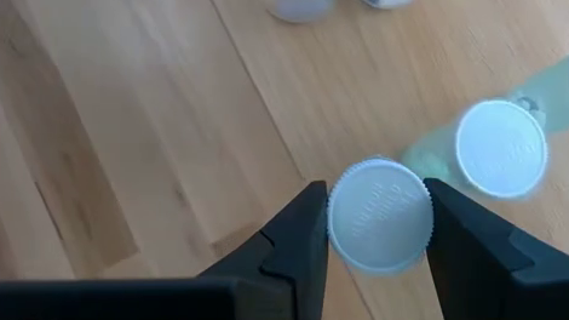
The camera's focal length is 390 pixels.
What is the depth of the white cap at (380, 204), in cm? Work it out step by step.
Physical span ≈ 2.7 cm
Opposite edges: (380, 159), (380, 274)
Span in the image = 274 − 159 = 115 px
Depth = focal length × physical span / span in the image = 390 × 2.7 / 115 = 9.2 cm
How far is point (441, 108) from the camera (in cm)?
16.9
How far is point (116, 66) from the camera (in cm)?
29.7
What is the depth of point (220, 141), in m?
0.30
